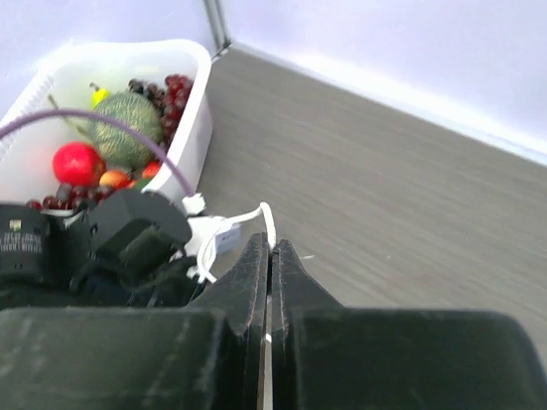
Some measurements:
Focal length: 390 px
### Does the surface at 2,192 fall at a range of less than 300 mm from the camera?
no

### The surface at 269,62 is less than 1300 mm from camera, true?
yes

### Out of the surface at 6,284 and the surface at 171,394, which is closer in?
the surface at 171,394

